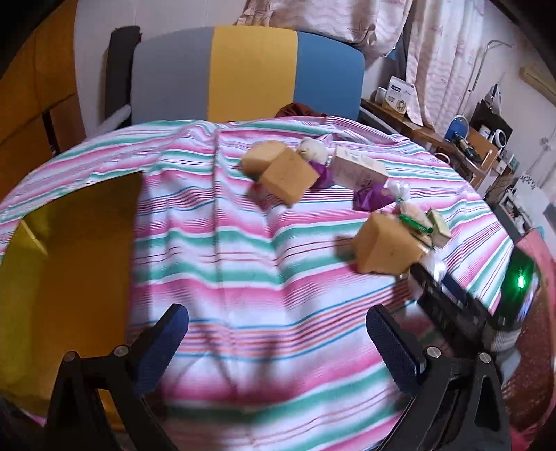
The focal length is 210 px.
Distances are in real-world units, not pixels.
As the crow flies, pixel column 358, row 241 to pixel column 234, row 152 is 26.7 cm.
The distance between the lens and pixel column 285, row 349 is 16.8 cm.
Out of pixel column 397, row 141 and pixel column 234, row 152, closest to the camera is pixel column 234, row 152.
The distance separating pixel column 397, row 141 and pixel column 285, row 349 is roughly 83.1 cm.
